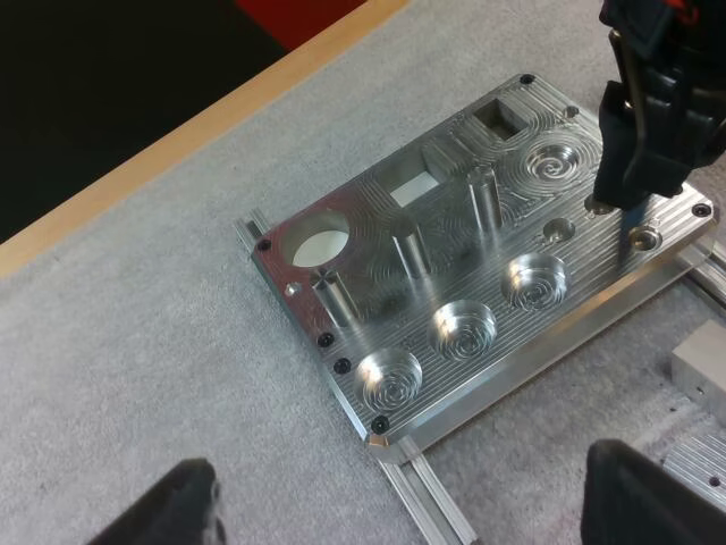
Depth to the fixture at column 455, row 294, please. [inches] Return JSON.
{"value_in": 16.3}

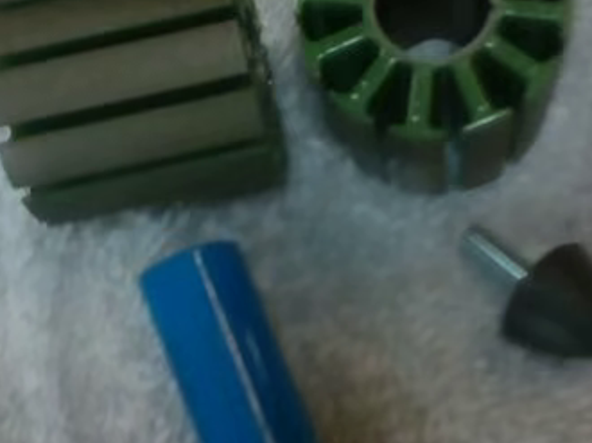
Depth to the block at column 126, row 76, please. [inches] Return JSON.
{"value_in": 6.5}

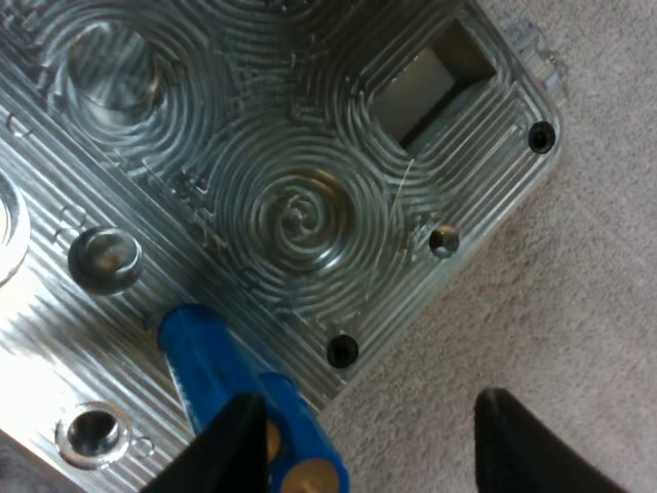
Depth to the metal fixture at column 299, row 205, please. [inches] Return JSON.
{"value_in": 7.2}

